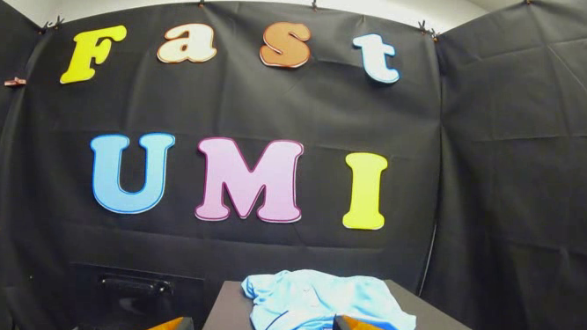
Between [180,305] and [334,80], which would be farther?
[334,80]

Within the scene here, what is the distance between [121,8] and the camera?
96.8cm

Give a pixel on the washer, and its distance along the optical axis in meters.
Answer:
(110, 314), 0.490 meters

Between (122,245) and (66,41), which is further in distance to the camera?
(66,41)

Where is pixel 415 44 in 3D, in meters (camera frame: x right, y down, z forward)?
(0.553, -0.636, 1.109)

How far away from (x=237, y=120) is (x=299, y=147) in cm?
23.7

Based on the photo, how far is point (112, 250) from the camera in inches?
31.60

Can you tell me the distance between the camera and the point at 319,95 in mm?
1013

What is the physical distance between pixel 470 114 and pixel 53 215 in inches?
63.90

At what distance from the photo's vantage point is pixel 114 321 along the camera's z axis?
1.601 ft

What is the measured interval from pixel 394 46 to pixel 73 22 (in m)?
1.48

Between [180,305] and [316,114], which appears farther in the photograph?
[316,114]

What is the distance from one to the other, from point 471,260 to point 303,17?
1.23m

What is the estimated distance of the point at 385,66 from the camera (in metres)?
1.06

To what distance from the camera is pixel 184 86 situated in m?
0.95

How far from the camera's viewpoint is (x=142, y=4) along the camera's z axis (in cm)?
98.5

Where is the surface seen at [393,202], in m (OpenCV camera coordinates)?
(0.365, 0.147, 0.992)

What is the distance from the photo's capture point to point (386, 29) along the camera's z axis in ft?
3.59
